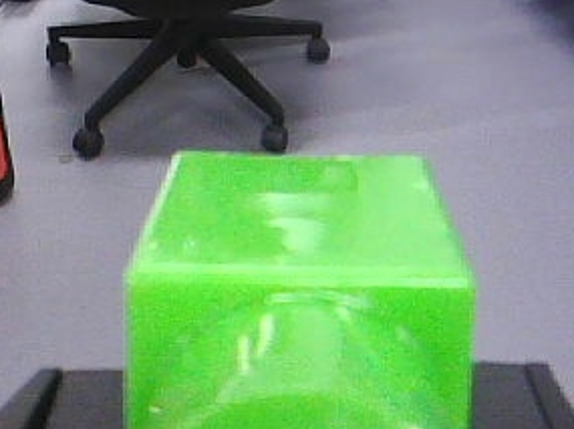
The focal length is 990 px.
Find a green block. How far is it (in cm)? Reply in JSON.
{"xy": [299, 256], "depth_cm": 9.8}
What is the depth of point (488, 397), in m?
0.103
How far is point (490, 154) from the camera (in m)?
2.026
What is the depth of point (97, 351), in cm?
158.4
